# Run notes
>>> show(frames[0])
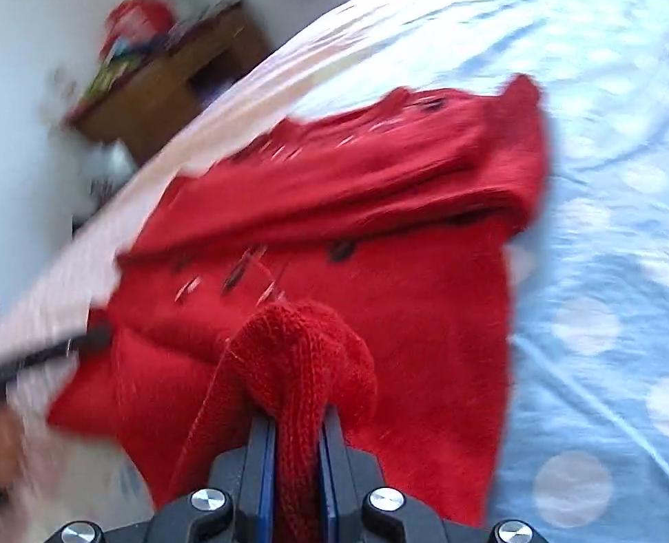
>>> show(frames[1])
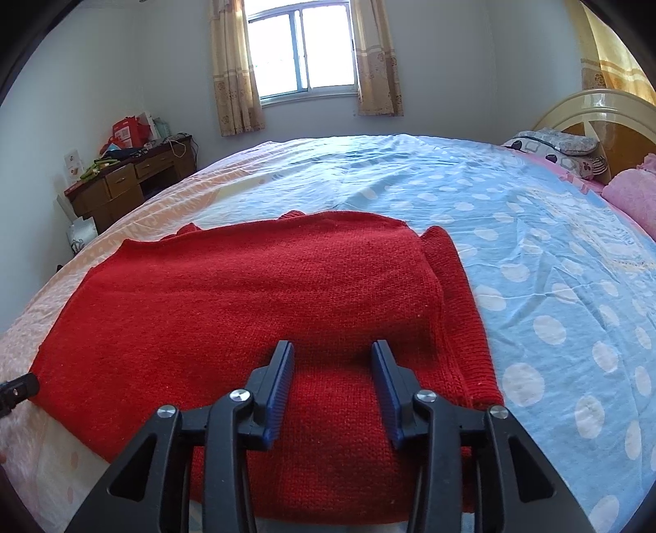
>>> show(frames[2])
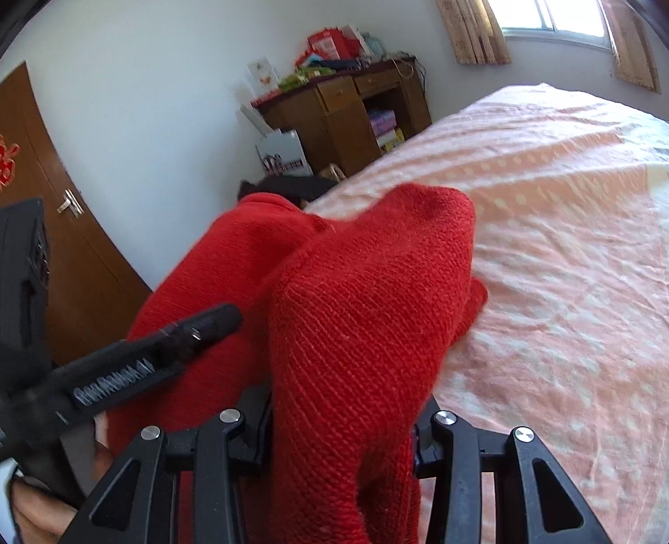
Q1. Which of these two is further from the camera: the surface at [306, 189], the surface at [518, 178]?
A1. the surface at [306, 189]

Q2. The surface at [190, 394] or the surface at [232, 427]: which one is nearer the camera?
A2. the surface at [232, 427]

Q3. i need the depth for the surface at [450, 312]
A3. 8.3 cm

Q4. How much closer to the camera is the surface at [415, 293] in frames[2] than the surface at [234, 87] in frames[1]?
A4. 137.7 cm

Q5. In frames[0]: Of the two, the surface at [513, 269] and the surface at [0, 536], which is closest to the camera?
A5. the surface at [513, 269]

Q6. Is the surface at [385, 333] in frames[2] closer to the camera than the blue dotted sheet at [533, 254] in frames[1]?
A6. yep

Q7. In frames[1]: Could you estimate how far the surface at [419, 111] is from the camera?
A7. 154.8 cm

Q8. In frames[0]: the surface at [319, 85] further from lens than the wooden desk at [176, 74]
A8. nope

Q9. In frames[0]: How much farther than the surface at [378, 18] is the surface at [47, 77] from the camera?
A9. 75.7 cm

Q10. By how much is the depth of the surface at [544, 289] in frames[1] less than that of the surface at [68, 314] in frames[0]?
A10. 25.6 cm

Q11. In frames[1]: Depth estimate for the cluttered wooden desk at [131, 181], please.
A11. 119.6 cm

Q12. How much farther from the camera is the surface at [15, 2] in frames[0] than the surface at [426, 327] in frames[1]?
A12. 129.5 cm

